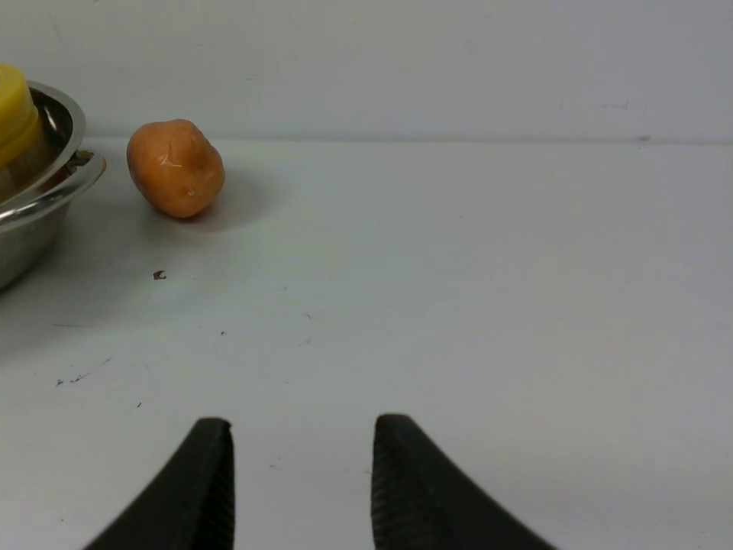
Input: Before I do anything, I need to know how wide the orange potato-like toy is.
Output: 7.0 centimeters.
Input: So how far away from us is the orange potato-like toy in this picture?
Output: 44.5 centimeters.
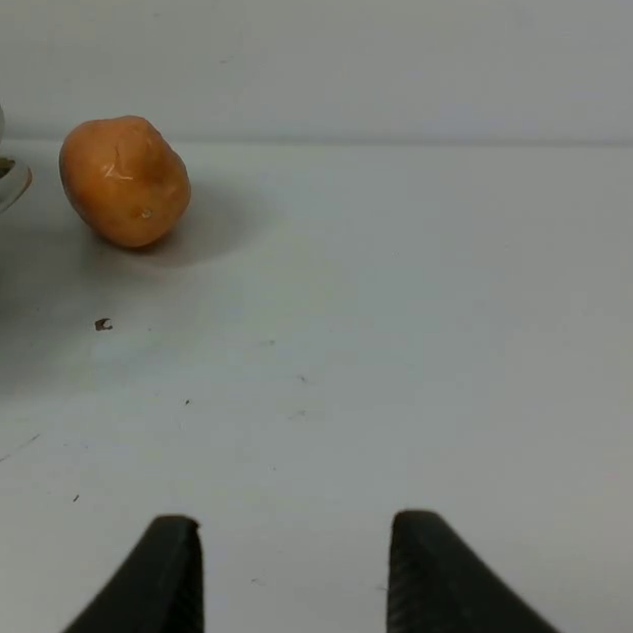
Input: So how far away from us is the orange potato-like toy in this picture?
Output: 44.5 centimeters.
